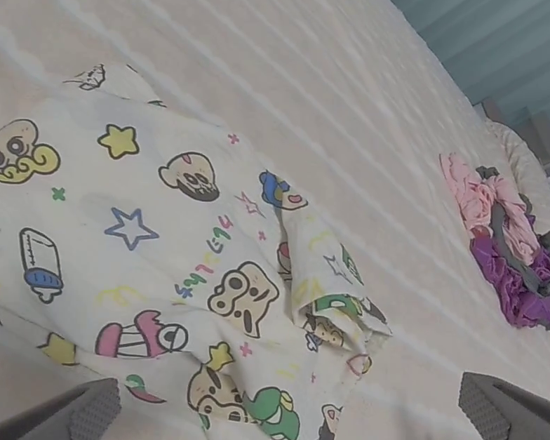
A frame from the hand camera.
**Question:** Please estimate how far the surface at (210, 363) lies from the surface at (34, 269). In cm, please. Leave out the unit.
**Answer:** 10.4

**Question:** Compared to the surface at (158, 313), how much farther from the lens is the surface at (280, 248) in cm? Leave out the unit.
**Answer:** 7.3

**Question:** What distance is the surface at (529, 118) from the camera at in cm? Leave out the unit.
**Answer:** 169.4

